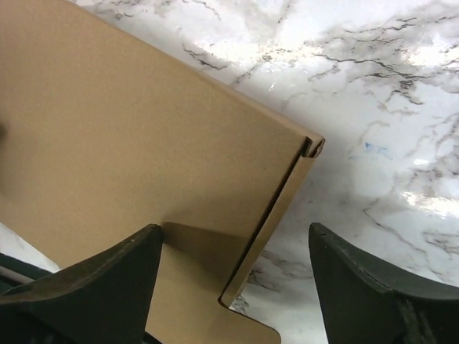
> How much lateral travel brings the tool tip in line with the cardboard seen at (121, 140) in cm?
5.4 centimetres left, approximately.
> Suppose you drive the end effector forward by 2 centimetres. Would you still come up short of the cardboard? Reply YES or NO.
YES
